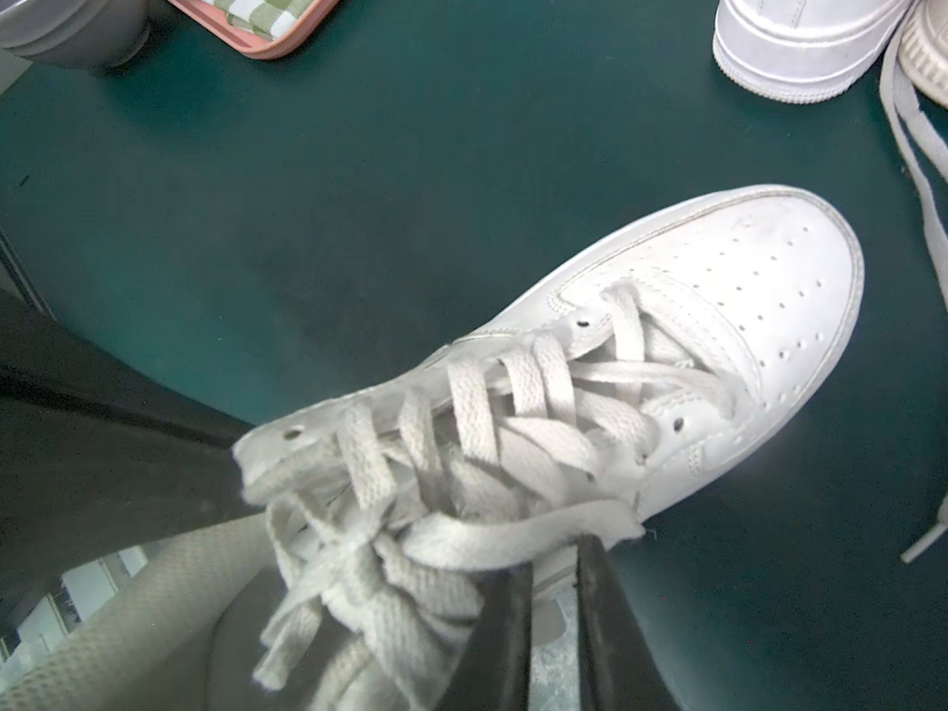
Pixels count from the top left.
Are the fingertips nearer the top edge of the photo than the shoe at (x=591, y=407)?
no

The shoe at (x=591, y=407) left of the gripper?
no

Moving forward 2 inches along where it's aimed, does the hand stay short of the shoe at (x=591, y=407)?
no

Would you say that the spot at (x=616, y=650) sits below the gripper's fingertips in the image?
yes

